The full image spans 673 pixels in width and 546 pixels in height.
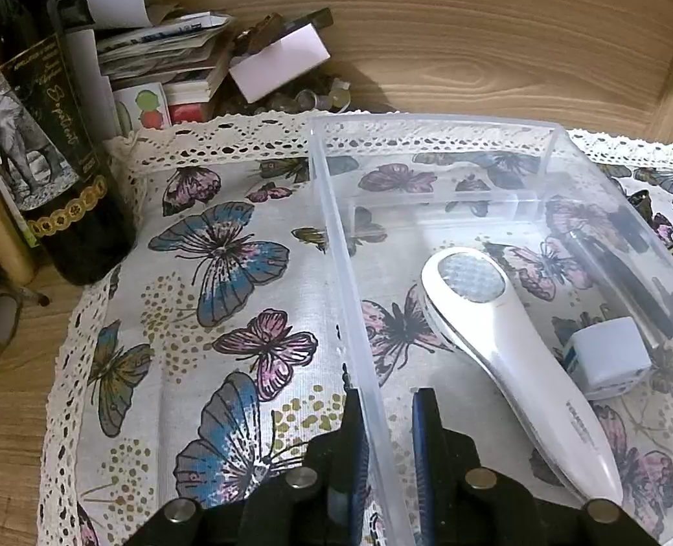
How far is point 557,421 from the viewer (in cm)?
13.6

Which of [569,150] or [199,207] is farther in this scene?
[199,207]

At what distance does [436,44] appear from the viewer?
1.099 feet

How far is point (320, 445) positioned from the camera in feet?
0.304

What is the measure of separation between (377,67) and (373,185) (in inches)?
6.94

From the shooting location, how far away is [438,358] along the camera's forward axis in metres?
0.191

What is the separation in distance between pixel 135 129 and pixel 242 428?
21.9 centimetres

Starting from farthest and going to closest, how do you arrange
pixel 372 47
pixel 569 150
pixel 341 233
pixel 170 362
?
pixel 372 47 > pixel 569 150 > pixel 170 362 > pixel 341 233

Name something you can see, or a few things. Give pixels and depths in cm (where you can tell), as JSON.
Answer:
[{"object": "clear bin", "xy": [523, 132]}, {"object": "white cube", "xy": [609, 356], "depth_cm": 15.2}]

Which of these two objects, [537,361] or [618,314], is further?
[618,314]

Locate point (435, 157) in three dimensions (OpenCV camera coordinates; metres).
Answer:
(0.061, -0.075, 0.242)

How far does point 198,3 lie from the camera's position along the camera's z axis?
0.281m

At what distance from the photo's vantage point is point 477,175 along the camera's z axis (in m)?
0.254

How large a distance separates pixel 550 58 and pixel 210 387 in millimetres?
440

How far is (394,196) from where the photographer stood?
257 millimetres

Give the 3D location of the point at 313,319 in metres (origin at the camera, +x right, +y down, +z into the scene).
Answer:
(-0.012, 0.024, 0.204)

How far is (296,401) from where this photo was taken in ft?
0.560

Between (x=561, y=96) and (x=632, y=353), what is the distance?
1.160 ft
